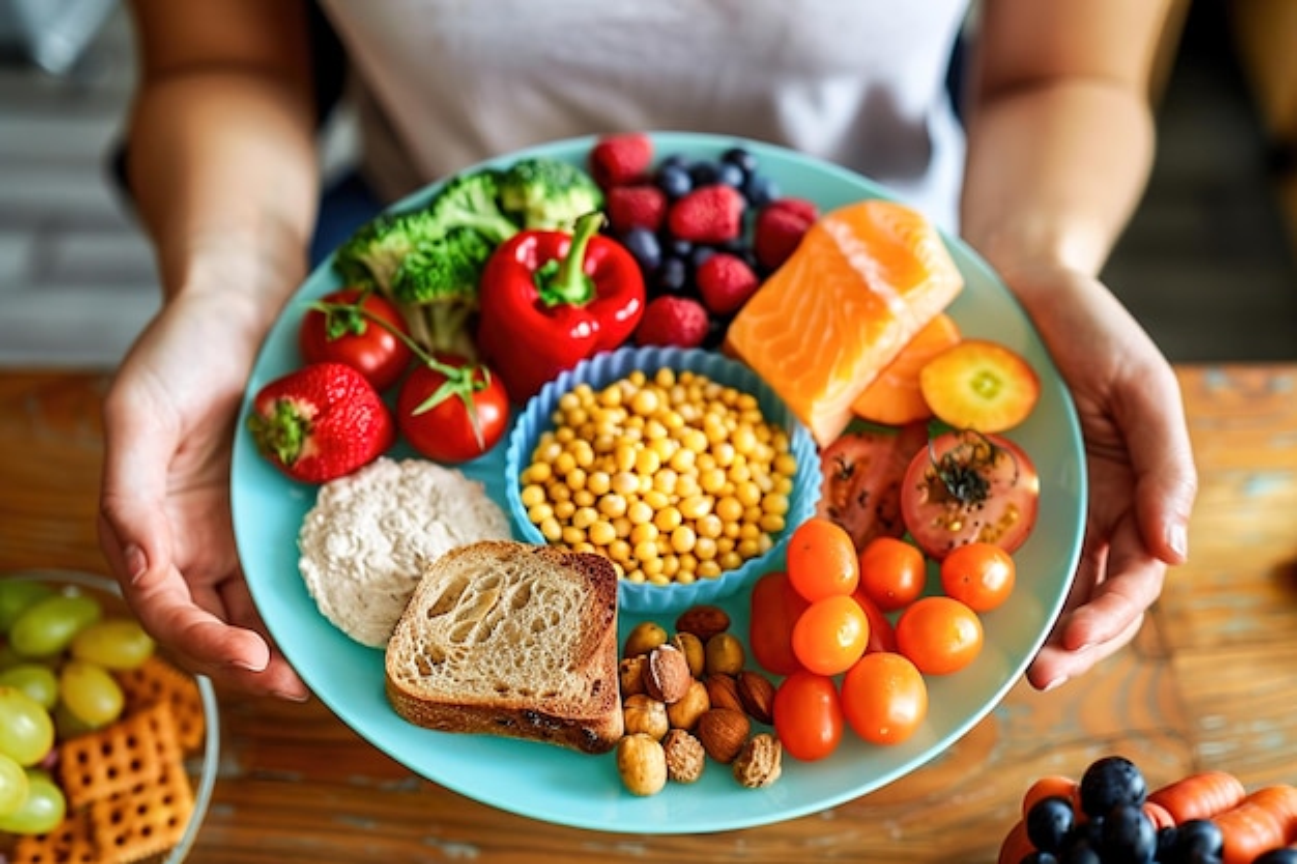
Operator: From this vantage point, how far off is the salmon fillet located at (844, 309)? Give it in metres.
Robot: About 0.671 metres.
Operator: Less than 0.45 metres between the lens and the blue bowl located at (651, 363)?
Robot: No.
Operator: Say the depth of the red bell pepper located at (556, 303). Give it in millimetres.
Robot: About 673 millimetres.
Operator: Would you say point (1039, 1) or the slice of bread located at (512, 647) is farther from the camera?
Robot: Point (1039, 1).
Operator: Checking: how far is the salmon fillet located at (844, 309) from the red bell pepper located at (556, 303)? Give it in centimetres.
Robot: About 10.2 centimetres.
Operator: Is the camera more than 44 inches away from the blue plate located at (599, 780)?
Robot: No.
